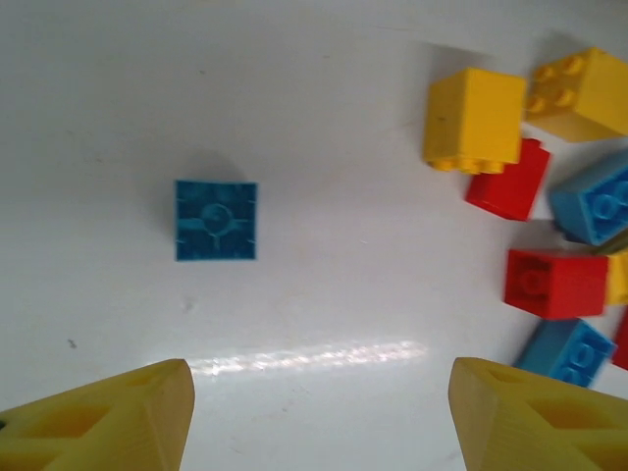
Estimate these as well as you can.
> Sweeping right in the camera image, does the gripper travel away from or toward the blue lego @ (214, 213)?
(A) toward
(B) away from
B
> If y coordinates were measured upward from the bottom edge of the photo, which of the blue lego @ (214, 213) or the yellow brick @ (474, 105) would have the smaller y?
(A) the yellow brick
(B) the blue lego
B
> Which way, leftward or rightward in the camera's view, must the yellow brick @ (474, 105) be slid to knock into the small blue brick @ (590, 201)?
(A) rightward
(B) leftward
A
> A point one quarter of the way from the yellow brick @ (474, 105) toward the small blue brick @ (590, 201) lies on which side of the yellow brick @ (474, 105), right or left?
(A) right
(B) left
A
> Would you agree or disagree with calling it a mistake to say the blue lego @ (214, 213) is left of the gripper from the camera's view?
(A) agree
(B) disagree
B
